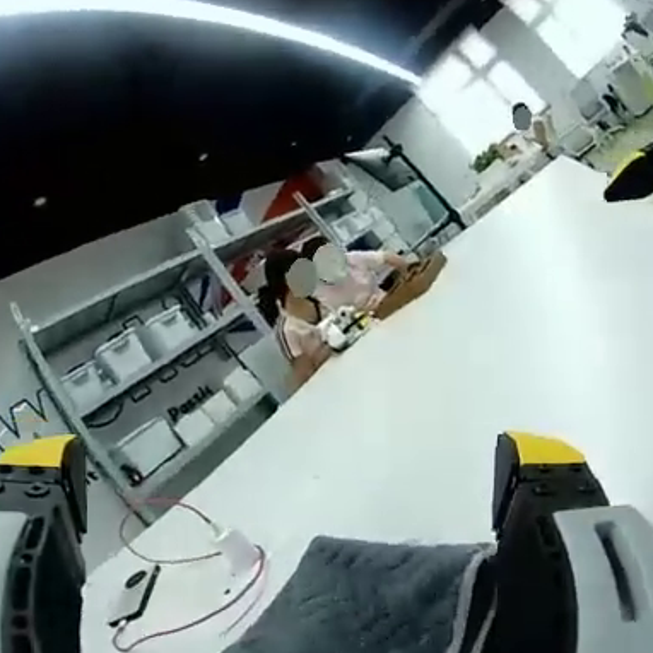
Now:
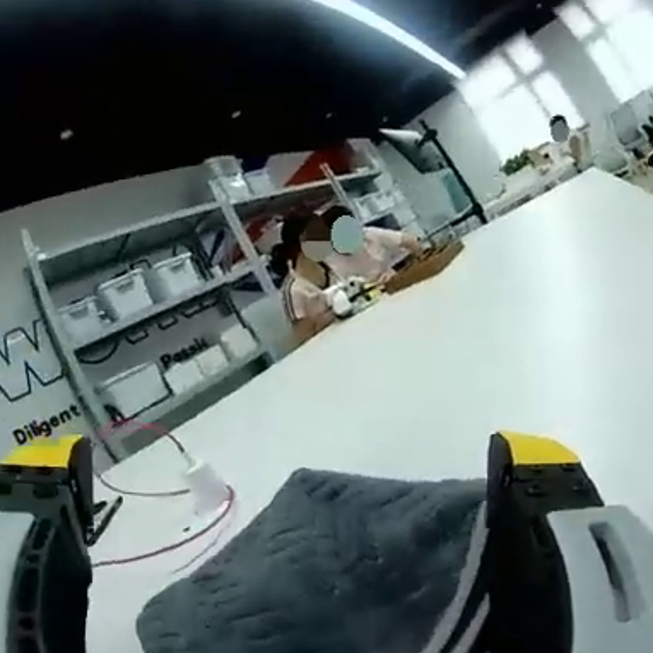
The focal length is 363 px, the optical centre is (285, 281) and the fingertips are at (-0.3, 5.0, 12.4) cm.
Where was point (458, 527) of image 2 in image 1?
[447, 588]
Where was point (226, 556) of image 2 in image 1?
[267, 620]
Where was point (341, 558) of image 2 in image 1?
[360, 617]
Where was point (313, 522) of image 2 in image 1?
[335, 587]
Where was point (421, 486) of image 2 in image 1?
[420, 551]
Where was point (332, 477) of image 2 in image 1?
[346, 545]
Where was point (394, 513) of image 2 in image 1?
[400, 577]
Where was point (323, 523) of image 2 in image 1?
[343, 588]
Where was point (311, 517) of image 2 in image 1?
[333, 583]
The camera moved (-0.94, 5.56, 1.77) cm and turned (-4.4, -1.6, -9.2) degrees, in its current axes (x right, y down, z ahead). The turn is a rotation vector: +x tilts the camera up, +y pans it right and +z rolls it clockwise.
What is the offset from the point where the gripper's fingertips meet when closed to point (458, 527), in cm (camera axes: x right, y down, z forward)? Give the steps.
Same point in image 1: (447, 588)
Lens distortion: significant, but it mostly cancels in the depth
With the camera's turn undone = (447, 588) rotated by (4.4, 1.6, 9.2) degrees = (402, 567)
Disparity in x = 402 - 458 = -56 px
Pixels from centre = 402 - 285 = 117 px
Depth = (focal length * move right - pixels from centre * move ahead) / disparity = (363 * (-0.94) - 117 * 1.77) / (-56) = (-341.22 - 207.09) / (-56) = -548.31 / (-56) = 9.8 cm
Right of the camera: about 6.3 cm
Down from the camera: about 8.9 cm
Offset = (right, down, depth) - fingertips = (6.3, 8.9, 9.8) - (-0.3, 5.0, 12.4) = (6.6, 3.9, -2.6) cm
Is that point where the fingertips would close? no
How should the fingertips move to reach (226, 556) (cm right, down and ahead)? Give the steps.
Same point in image 1: (267, 620)
Lens distortion: too large to triangulate
Depth by eye: about 17.2 cm
Right of the camera: about -3.6 cm
Down from the camera: about 16.8 cm
Offset = (right, down, depth) - fingertips = (-3.6, 16.8, 17.2) - (-0.3, 5.0, 12.4) = (-3.3, 11.8, 4.8) cm
Is that point where the fingertips would close? no
